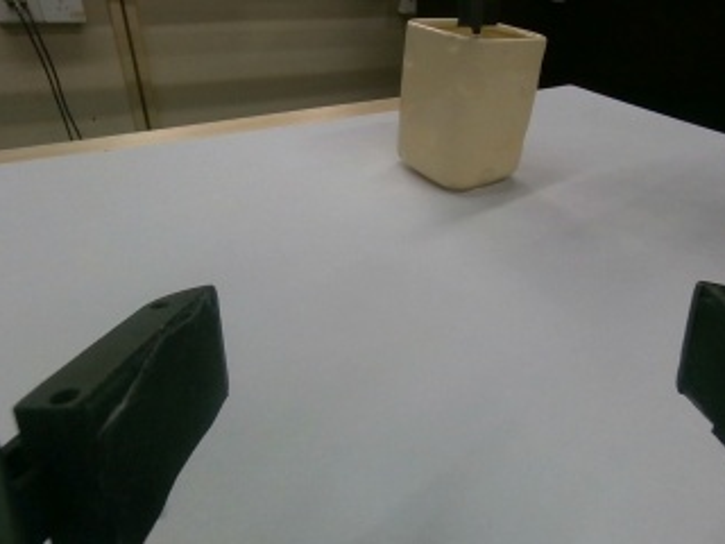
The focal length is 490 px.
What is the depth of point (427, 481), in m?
0.176
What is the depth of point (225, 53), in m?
1.429
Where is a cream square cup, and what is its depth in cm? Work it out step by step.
Pixel: (472, 73)
Endpoints: (457, 189), (476, 36)
Apparent span = √((476 - 457)² + (189 - 36)²) = 154 px
True span ≈ 10.5 cm
Distance from the camera = focal length × true span / apparent span = 490 × 10.5 / 154 = 33.4 cm
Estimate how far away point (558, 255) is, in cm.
31.4
